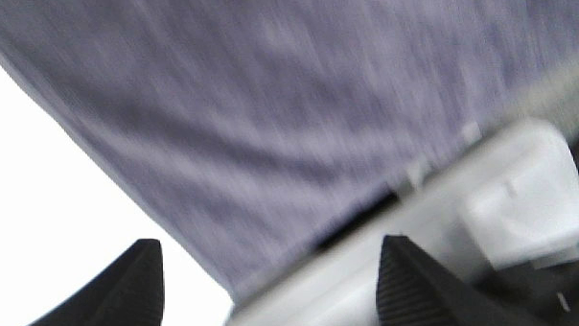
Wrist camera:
How far in front of the tool tip does the towel seen at 282,81 sit along the gripper's axis, ignoring sideways offset?
Answer: I'd say 16.7 cm.
Shift needed to aim at the towel seen at 282,81, excluding any forward motion?
Answer: Shift 0.9 cm to the right and 1.1 cm up.
